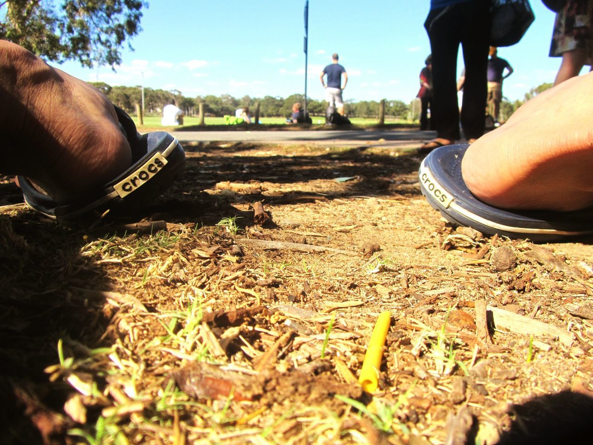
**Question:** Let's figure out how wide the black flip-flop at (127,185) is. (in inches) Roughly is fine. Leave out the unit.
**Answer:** 4

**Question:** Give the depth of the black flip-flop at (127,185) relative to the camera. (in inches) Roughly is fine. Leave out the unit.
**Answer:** 20

